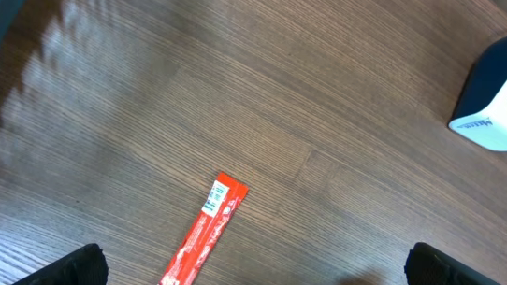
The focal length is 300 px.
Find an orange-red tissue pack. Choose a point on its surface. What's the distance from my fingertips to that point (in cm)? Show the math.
Where the fingertips would meet: at (254, 260), depth ~ 9.5 cm
Orange-red tissue pack: at (229, 191), depth ~ 31.4 cm
Ahead = object depth - fingertip depth = 31.4 - 9.5 = 21.9 cm
Right of the fingertips ~ -2.8 cm
Down from the fingertips ~ 0.5 cm
Straight-line distance = sqrt(ahead**2 + right**2 + down**2) = sqrt(21.9**2 + (-2.8)**2 + 0.5**2) = 22.1 cm
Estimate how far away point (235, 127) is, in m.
0.32
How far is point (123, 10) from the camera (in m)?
0.29
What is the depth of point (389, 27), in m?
0.35
